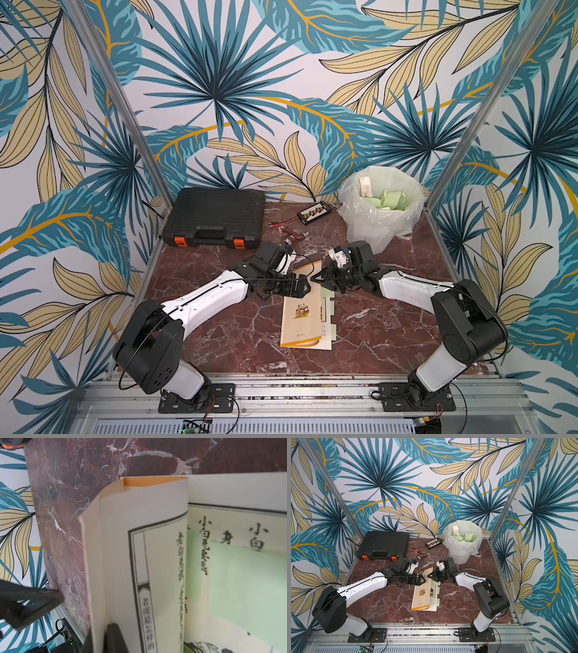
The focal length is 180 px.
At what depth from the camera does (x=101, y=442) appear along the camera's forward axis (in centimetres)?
20.0

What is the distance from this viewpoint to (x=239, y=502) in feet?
0.37

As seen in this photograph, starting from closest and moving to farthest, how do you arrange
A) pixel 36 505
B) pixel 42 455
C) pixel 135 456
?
pixel 135 456 < pixel 42 455 < pixel 36 505

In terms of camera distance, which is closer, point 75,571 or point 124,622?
point 124,622

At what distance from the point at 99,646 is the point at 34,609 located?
0.14 metres

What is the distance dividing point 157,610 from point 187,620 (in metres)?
0.06

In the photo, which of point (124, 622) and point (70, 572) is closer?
point (124, 622)

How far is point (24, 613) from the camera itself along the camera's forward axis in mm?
180

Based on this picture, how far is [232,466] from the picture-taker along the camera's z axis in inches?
4.69

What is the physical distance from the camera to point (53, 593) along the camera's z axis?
6.49 inches

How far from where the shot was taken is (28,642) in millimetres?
688

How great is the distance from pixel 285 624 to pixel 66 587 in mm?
439

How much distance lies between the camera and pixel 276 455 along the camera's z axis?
0.344ft

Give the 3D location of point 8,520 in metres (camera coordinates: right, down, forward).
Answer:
(-0.464, -0.079, 0.545)

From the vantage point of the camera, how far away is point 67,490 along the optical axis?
305mm

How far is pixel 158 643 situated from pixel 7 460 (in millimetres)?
675

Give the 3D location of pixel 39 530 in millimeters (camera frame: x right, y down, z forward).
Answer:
(-354, -45, 560)

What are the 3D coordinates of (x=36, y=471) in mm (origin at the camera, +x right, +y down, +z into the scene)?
(-286, -187, 429)

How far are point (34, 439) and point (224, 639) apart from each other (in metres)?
0.49

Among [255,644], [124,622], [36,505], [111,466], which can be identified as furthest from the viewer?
[36,505]

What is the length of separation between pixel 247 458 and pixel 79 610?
16.43 inches

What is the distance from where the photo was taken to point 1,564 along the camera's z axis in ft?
1.82

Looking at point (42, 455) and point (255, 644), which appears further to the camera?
point (42, 455)
